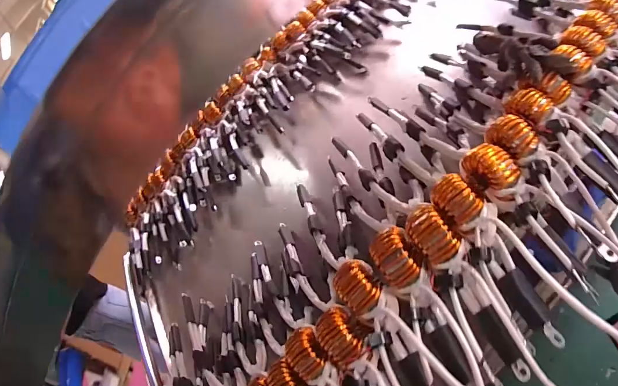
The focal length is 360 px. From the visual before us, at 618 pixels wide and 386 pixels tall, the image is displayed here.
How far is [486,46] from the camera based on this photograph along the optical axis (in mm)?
442

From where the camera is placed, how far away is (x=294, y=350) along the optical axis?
38.3cm

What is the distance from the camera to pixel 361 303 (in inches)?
14.63

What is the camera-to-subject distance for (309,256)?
1.750 feet

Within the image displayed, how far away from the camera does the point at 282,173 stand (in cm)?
73.1

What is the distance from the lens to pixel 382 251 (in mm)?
371

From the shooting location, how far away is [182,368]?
548mm

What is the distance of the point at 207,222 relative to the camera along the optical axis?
78.0cm

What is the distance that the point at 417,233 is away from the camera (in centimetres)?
36.3
